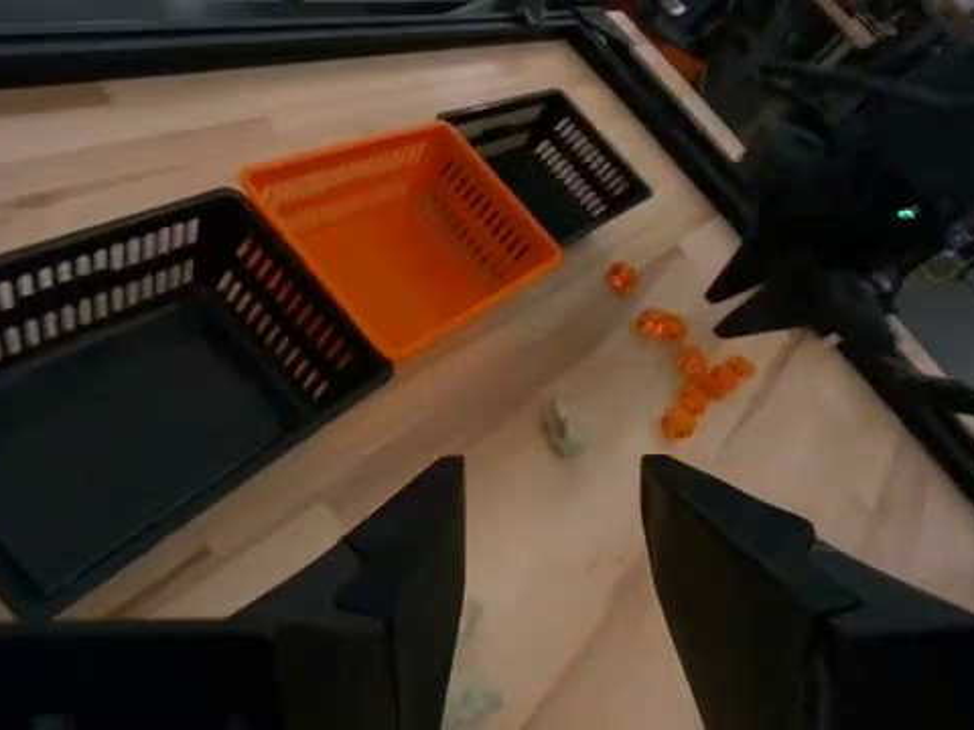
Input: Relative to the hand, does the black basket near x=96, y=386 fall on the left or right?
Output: Left.
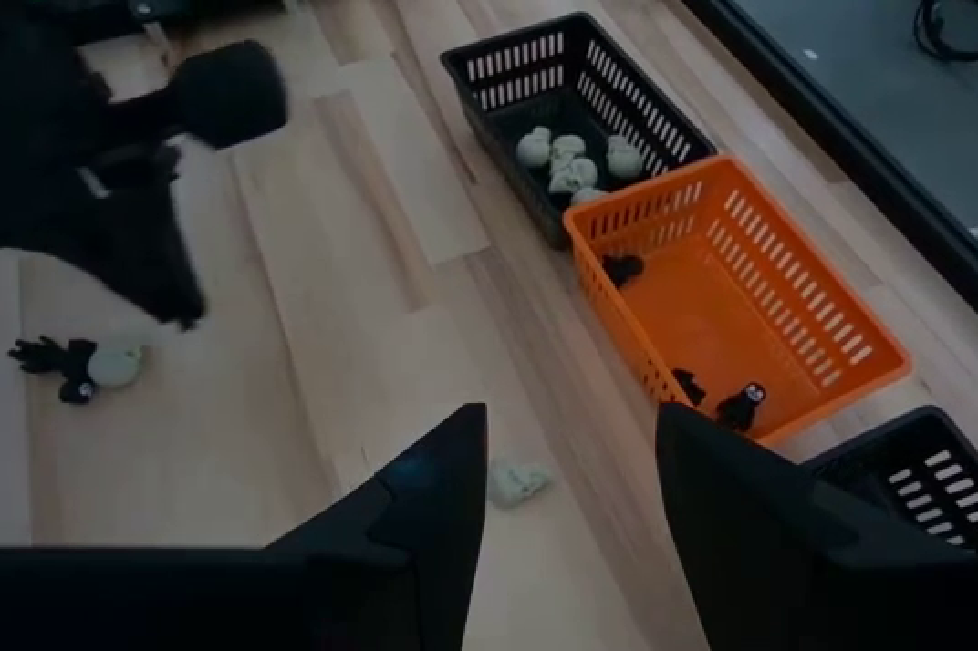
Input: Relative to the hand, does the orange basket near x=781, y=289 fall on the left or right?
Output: Right.
